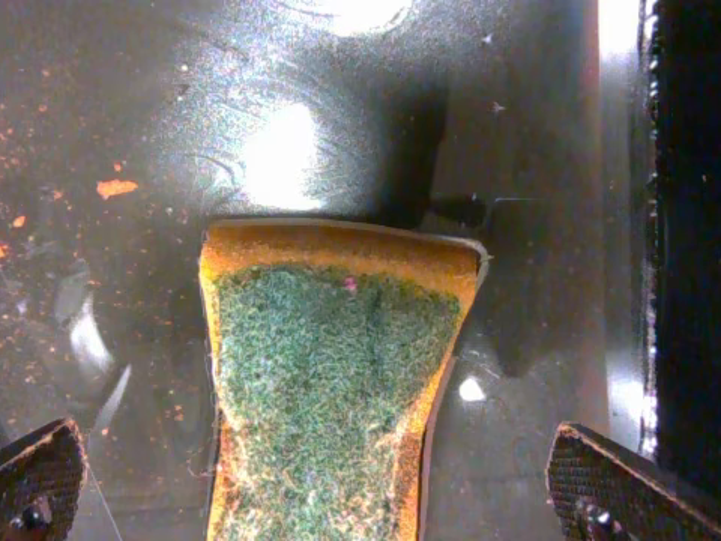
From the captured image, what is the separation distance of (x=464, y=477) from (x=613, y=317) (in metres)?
0.06

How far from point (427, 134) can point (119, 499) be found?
13.0 cm

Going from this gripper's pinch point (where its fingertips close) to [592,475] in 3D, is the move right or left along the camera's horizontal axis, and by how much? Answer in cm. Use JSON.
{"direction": "right", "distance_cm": 4.8}

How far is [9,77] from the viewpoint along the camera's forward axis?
0.318 ft

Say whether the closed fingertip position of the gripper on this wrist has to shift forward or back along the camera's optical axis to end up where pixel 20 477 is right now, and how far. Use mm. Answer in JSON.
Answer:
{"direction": "back", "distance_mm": 24}

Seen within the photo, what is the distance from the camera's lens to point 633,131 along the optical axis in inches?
3.98

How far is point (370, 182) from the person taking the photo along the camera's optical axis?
106 millimetres

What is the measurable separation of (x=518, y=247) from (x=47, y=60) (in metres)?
0.11

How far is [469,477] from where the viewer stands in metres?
0.13

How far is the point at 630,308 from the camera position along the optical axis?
0.11m

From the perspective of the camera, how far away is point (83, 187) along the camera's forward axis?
0.10 metres

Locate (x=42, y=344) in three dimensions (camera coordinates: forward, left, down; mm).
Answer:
(118, 82, 19)

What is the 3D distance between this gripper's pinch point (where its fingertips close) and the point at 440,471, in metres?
0.05

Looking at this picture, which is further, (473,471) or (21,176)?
(473,471)

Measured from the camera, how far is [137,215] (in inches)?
4.24

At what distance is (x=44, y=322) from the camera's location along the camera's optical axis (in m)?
0.12

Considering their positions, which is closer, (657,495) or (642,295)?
(657,495)

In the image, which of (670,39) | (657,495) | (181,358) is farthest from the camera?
(181,358)

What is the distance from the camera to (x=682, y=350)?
0.343 ft

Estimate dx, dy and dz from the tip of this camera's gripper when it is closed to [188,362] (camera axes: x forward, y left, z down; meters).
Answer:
(0.026, 0.034, -0.011)

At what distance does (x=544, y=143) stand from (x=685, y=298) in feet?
0.13

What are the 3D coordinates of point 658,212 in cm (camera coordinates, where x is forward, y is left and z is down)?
(10.3, -5.9, -1.2)

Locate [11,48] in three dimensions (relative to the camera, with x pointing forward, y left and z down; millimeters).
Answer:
(95, 74, -47)

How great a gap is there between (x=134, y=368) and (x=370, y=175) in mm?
77

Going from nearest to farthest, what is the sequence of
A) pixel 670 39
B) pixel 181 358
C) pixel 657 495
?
pixel 657 495
pixel 670 39
pixel 181 358

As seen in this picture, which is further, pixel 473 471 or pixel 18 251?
pixel 473 471
